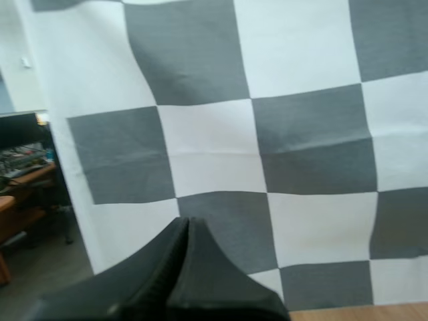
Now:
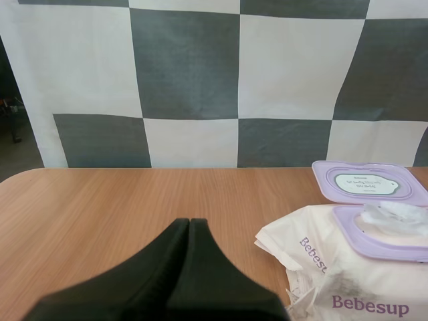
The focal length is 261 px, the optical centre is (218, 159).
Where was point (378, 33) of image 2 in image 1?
[394, 196]
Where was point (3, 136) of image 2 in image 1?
[57, 238]
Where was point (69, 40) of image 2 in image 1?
[129, 224]
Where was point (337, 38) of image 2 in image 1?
[357, 202]
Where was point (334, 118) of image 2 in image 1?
[371, 258]
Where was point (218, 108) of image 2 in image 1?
[259, 261]
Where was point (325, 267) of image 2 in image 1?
out of view
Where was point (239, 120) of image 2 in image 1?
[280, 269]
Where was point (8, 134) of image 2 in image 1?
[61, 236]
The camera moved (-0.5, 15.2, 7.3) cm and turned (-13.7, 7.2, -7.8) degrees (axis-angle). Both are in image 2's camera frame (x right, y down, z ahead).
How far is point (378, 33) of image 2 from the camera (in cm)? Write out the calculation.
Same point in image 1: (394, 196)
Lens distortion: small
Without the rotation = (394, 196) rotated by (13.7, -7.2, 7.8) degrees = (346, 152)
Shift in y = 152 - 33 = 119 px
Pixels from centre = 152 - 159 = -7 px
Depth = (focal length × move down - pixels from centre × move ahead) / shift = (261 × 15.2 - (-7) × 7.3) / 119 = (3967.2 - (-51.1)) / 119 = 4018.3 / 119 = 33.8 cm
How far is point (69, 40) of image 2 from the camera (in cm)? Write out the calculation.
Same point in image 1: (129, 224)
Lens distortion: small
Without the rotation = (129, 224) rotated by (13.7, -7.2, 7.8) degrees = (89, 147)
Shift in y = 147 - 40 = 107 px
Pixels from centre = 147 - 159 = -12 px
Depth = (focal length × move down - pixels from centre × move ahead) / shift = (261 × 15.2 - (-12) × 7.3) / 107 = (3967.2 - (-87.6)) / 107 = 4054.8 / 107 = 37.9 cm
